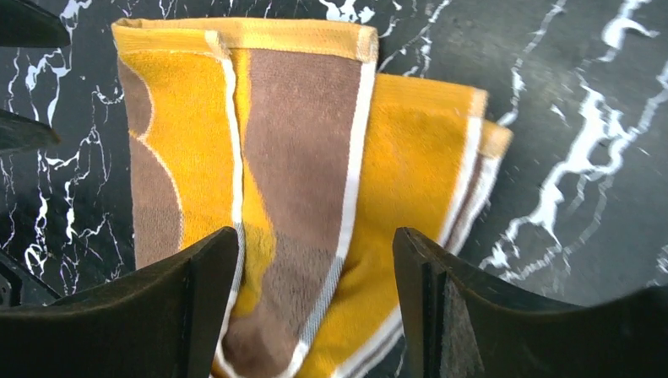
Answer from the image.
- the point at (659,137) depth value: 14.8 centimetres
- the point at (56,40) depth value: 18.8 centimetres
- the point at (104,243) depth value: 29.4 centimetres
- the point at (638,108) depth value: 14.8 centimetres
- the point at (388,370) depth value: 22.3 centimetres
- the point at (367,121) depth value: 17.6 centimetres
